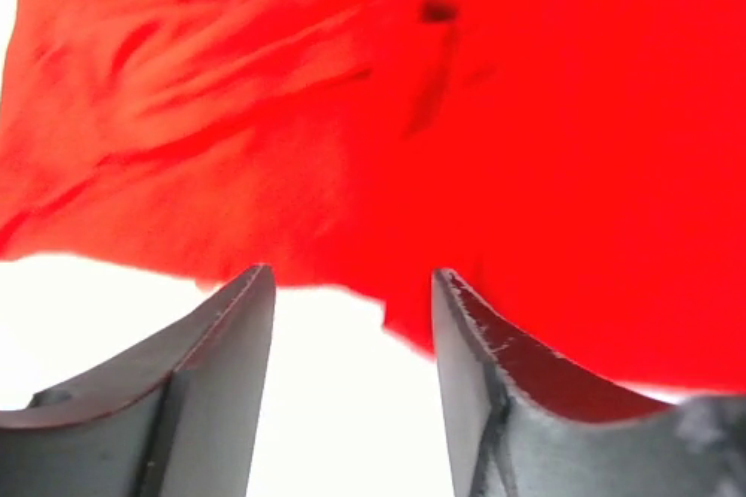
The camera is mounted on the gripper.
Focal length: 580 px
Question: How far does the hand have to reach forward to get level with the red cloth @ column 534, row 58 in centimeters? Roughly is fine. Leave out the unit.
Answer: 8

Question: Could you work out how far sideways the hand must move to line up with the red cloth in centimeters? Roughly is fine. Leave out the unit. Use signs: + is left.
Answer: -6

